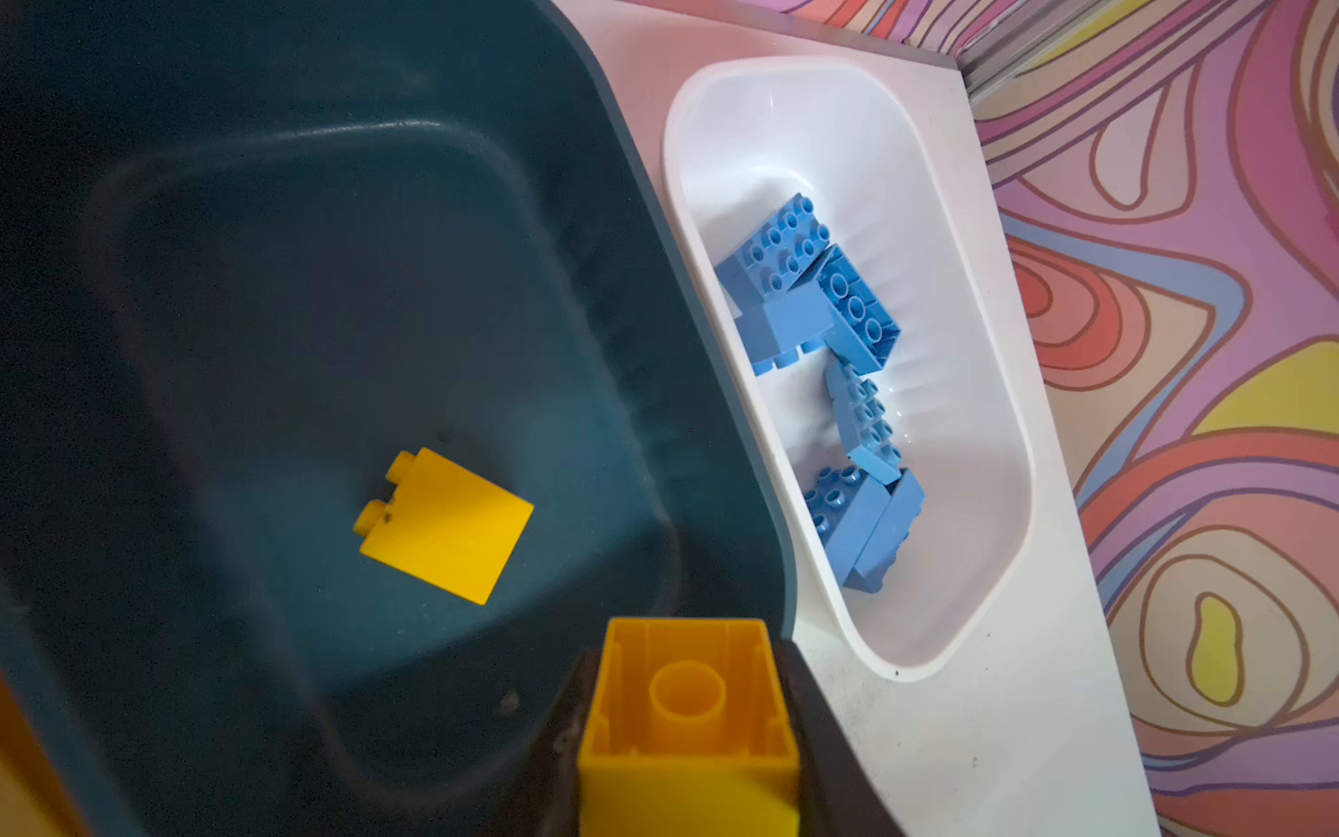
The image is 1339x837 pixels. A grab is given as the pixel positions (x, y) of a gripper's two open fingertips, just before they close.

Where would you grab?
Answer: [[395, 601], [483, 447]]

